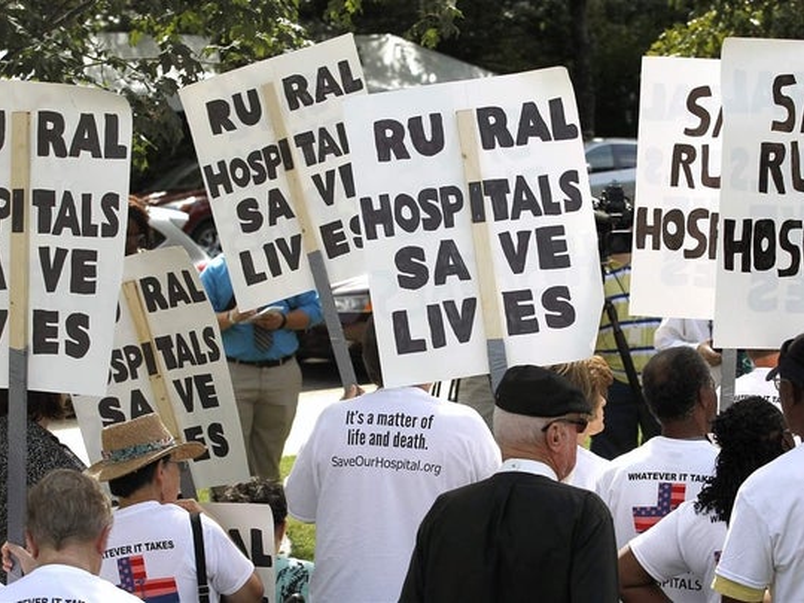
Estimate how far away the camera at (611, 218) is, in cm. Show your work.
Opposite edges: (610, 184), (619, 254)
True size ≈ 35.3 cm
Apparent size = √((619 − 610)² + (254 − 184)²) = 71 px
Focal length ≈ 1780 px
Distance = focal length × true size / apparent size = 1780 × 35.3 / 71 = 885.0 cm
